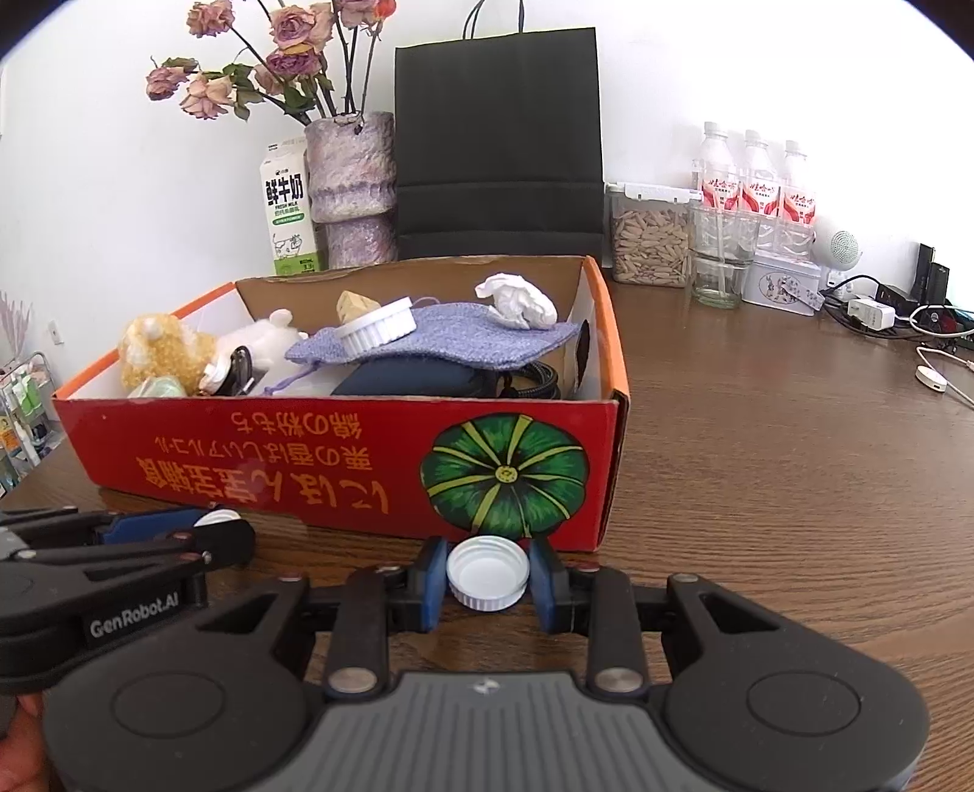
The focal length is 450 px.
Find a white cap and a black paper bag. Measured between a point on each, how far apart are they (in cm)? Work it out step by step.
White cap: pixel (485, 568), depth ≈ 12.4 cm
Black paper bag: pixel (498, 130), depth ≈ 44.6 cm
Offset in the image plane ≈ 40.2 cm
Depth offset = 44.6 − 12.4 = 32.2 cm
Straight-line distance = √(offset in the image plane² + depth offset²) = √(40.2² + 32.2²) = 51.5 cm
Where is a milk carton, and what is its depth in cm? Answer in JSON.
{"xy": [282, 172], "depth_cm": 52.4}
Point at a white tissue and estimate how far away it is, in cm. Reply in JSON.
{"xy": [522, 306], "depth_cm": 21.6}
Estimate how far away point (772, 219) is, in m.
0.47
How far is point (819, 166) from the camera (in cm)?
43.4
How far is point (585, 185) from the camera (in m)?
0.46
